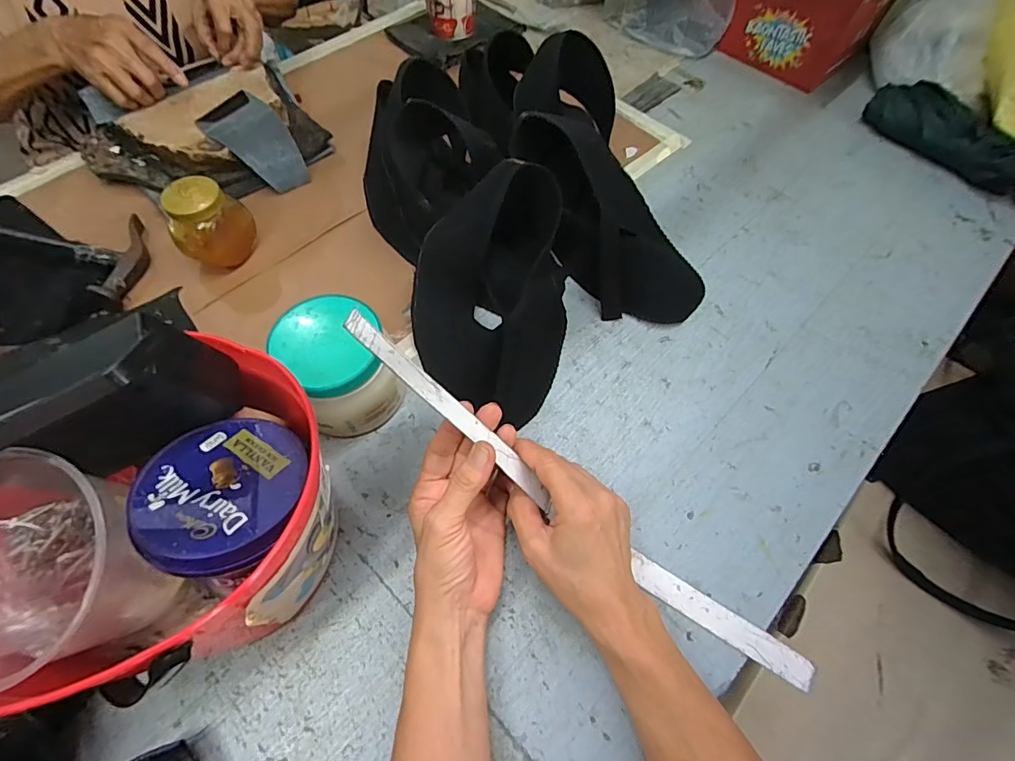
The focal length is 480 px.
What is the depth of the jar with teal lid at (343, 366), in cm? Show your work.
Edges: (299, 302), (382, 426)
Physical span ≈ 13.3 cm
Span in the image = sqrt((382 - 299)^2 + (426 - 302)^2) = 149 px
Depth = focal length * physical span / span in the image = 480 * 13.3 / 149 = 42.8 cm
